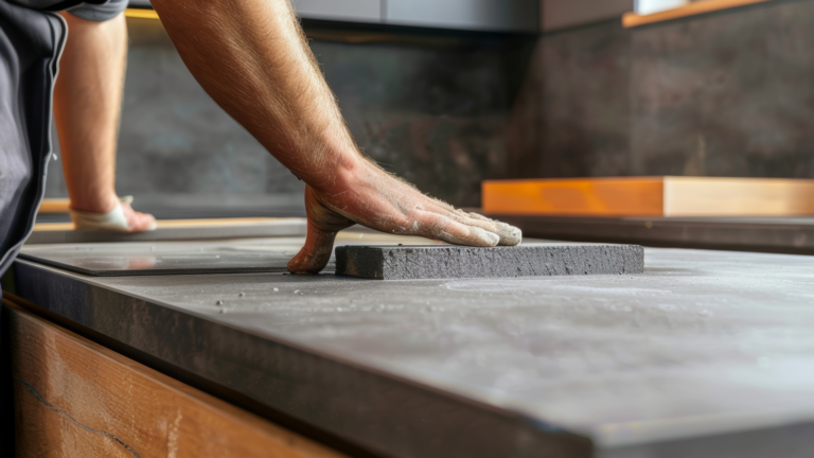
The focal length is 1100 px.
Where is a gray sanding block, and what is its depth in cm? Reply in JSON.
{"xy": [487, 261], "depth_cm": 92.8}
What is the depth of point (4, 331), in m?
1.025
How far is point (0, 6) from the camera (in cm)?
105.1
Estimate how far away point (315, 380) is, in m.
0.662
